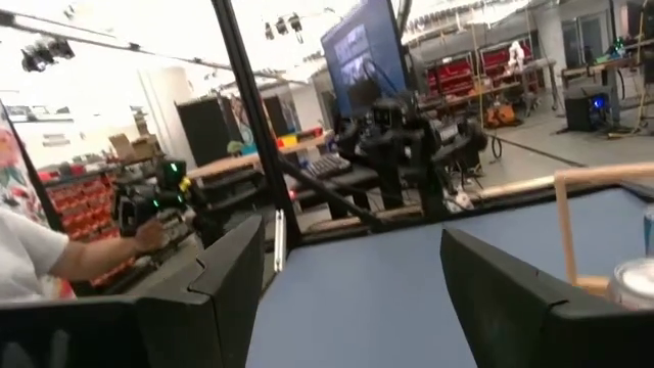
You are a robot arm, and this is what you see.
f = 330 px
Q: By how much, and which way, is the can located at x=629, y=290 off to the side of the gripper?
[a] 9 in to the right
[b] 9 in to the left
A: a
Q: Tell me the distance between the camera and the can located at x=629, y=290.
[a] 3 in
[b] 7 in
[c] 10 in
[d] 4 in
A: c
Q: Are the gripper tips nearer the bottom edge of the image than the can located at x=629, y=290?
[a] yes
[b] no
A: b
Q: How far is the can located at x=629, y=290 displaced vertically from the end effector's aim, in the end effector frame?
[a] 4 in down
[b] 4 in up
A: a
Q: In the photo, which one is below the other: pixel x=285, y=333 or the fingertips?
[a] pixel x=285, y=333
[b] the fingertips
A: a
